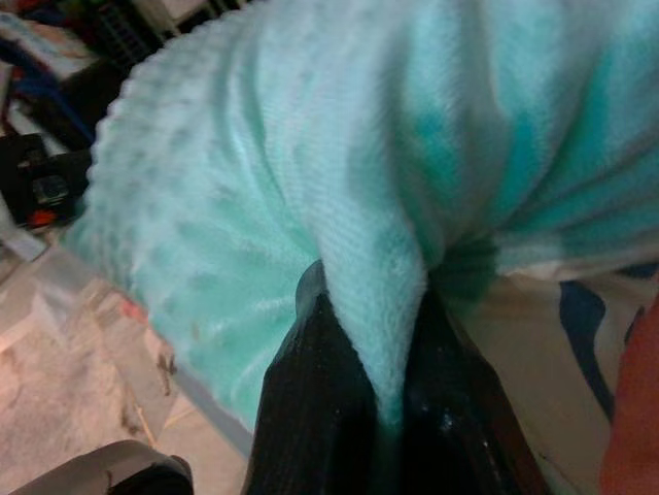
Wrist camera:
Operator: Does pixel <437, 161> sit beyond the 0.03 meters mark from the camera?
Robot: yes
Operator: the depth at pixel <445, 170>? Answer in metres.
Robot: 0.074 meters
Operator: how far behind pixel <432, 393>, depth-wise, is pixel <189, 137>? Answer in metres.
Robot: 0.076 meters
Operator: What's the depth of pixel <173, 286> in this frame? Answer in metres.
Robot: 0.128 meters
Operator: In this picture, how far from the camera is pixel <357, 199>? Answer in metres.
Robot: 0.064 meters
Operator: Quick one: depth of pixel <618, 167>? Answer in metres.
Robot: 0.086 meters
